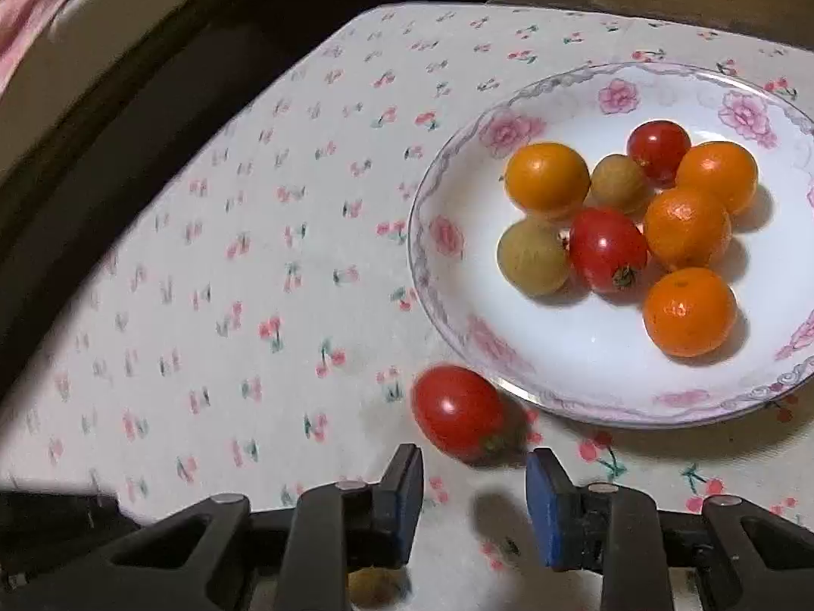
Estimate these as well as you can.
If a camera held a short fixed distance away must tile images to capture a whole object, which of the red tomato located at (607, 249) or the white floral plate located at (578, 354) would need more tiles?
The white floral plate.
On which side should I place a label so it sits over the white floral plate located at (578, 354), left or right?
Right.
